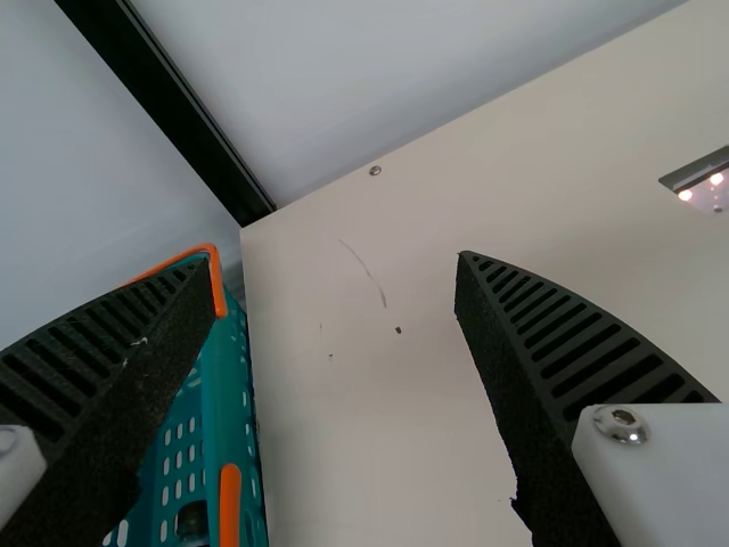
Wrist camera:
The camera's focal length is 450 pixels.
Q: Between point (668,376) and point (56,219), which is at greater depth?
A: Point (56,219).
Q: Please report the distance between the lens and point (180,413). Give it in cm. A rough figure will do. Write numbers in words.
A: Fifty-seven centimetres.
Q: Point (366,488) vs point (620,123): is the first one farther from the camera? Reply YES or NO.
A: NO.
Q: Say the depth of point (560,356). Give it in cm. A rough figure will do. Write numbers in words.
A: Nine centimetres.
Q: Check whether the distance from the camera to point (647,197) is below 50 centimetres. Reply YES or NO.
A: YES.
